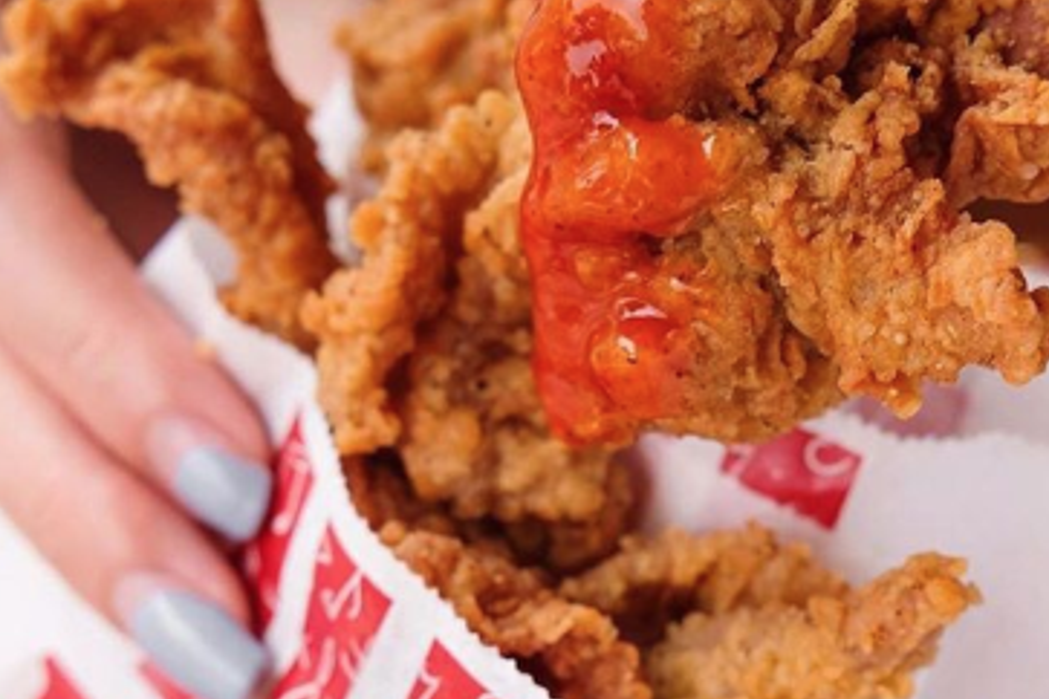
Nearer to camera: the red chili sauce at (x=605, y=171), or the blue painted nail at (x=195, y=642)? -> the red chili sauce
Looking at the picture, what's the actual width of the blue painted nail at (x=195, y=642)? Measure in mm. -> ~10 millimetres
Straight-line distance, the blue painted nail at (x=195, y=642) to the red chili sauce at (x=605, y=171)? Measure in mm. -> ~99 millimetres
